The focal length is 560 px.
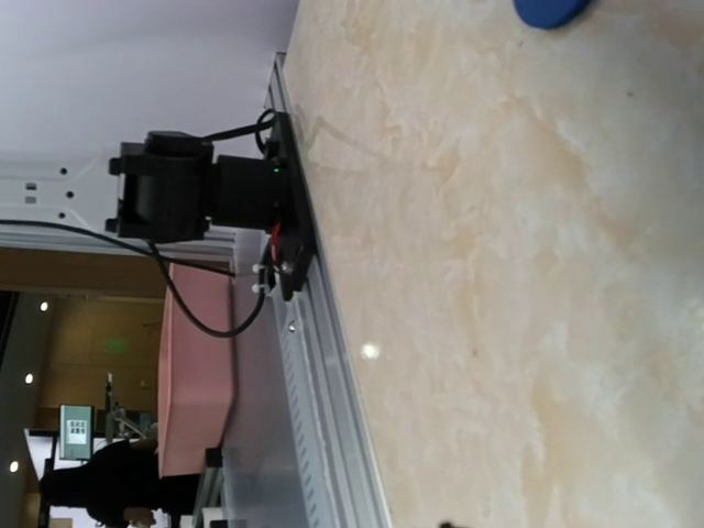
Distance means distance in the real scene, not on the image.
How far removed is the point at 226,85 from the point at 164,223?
0.291m

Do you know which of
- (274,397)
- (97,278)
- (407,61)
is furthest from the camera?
(97,278)

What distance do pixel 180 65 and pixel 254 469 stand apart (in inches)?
18.26

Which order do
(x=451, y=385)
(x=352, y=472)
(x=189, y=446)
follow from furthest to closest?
(x=189, y=446)
(x=352, y=472)
(x=451, y=385)

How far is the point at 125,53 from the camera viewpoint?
1.953 ft

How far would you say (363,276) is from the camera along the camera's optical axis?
32.0cm

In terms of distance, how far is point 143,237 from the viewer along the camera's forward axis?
42.4cm

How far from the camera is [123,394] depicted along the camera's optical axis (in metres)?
3.249

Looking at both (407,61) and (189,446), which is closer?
(407,61)

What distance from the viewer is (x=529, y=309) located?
0.177 metres

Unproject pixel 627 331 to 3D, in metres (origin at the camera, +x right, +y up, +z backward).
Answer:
(0.073, -0.017, -0.137)

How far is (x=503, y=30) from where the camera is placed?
198 mm

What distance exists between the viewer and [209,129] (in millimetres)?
702

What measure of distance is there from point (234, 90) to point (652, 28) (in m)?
0.592

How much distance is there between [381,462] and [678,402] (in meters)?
0.182

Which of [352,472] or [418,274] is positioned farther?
[352,472]

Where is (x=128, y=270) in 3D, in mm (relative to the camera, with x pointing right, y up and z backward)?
(-722, -18, -1784)

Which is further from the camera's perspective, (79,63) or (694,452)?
(79,63)

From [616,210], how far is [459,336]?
9.0 centimetres

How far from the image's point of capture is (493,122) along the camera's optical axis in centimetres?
20.3

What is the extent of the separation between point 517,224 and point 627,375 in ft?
0.222

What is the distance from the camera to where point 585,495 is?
0.144 m

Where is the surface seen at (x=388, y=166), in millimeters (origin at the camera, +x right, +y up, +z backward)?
(22, 52, -296)
